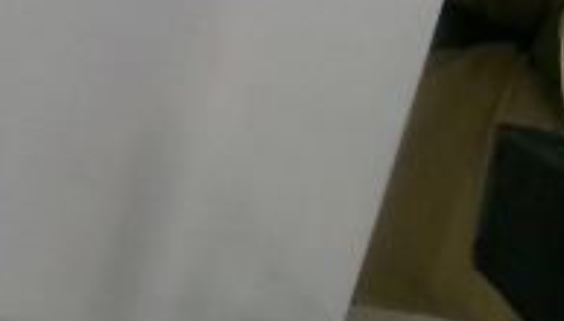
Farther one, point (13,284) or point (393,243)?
point (393,243)

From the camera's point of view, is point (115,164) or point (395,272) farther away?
point (395,272)

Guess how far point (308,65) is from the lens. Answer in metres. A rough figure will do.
around 0.25m

